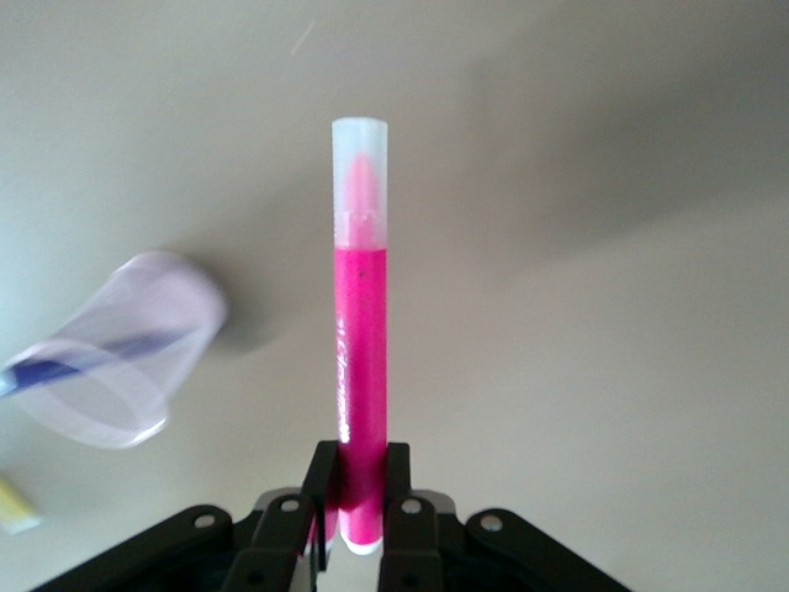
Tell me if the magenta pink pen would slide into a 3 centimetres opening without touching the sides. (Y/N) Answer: Y.
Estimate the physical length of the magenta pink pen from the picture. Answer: Looks like 12.8 centimetres.
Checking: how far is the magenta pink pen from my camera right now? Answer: About 12.4 centimetres.
